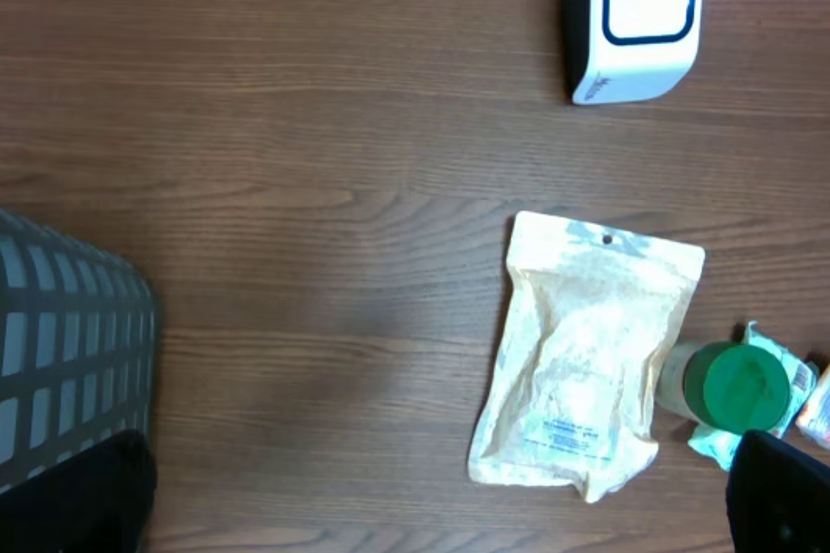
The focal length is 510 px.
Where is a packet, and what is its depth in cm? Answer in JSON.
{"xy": [604, 280], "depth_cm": 41.9}
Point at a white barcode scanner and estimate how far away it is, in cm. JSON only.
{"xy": [632, 38], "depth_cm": 38.5}
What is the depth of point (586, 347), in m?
0.41
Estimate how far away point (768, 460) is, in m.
0.08
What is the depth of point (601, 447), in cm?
40.4
